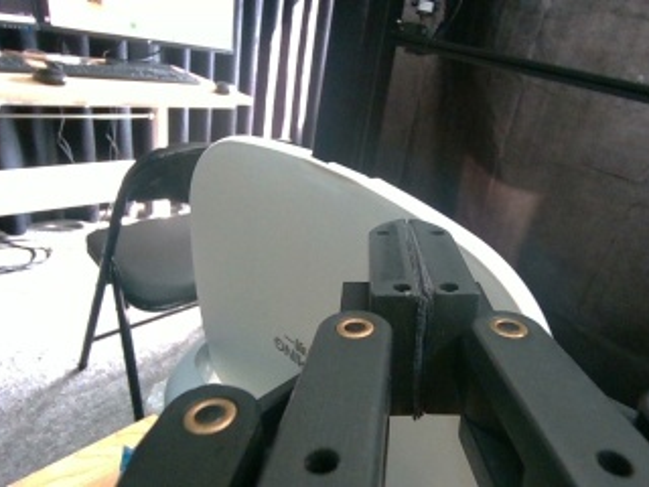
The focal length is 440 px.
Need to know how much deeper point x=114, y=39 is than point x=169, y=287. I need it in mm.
561 mm
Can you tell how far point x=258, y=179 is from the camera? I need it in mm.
160 mm
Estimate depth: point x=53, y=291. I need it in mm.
1675 mm
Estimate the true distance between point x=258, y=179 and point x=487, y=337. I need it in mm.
111 mm
